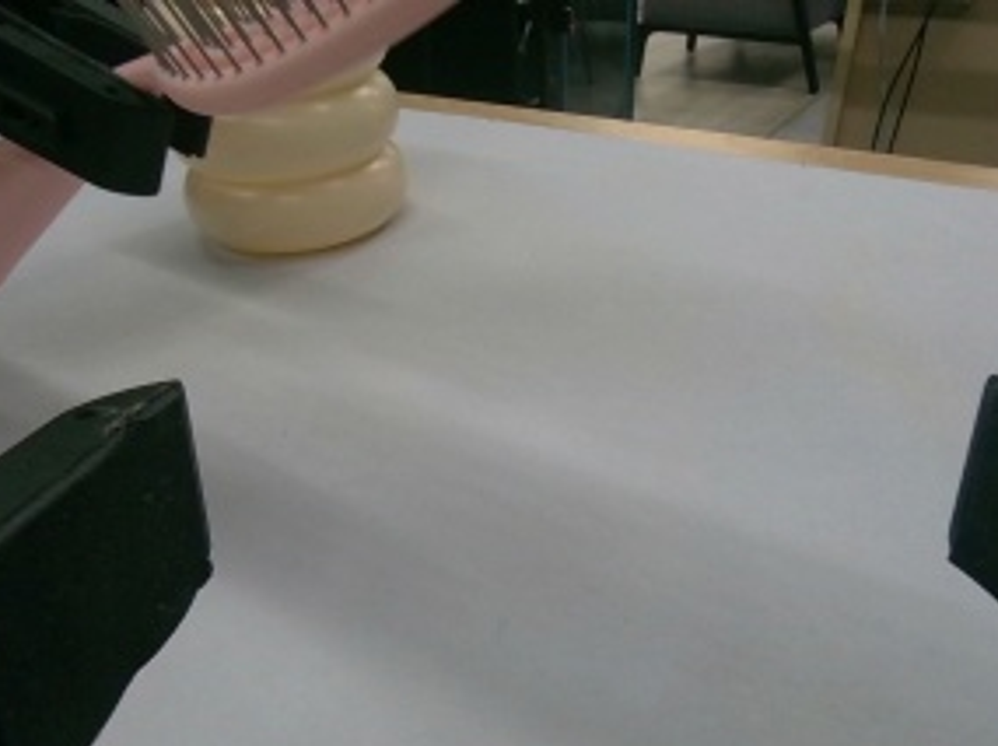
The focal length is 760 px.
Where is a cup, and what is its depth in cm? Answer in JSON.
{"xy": [299, 166], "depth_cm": 31.5}
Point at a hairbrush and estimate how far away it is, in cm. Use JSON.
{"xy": [257, 54], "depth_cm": 14.7}
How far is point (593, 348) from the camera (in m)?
0.268
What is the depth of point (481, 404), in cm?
24.3
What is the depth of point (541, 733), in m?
0.153
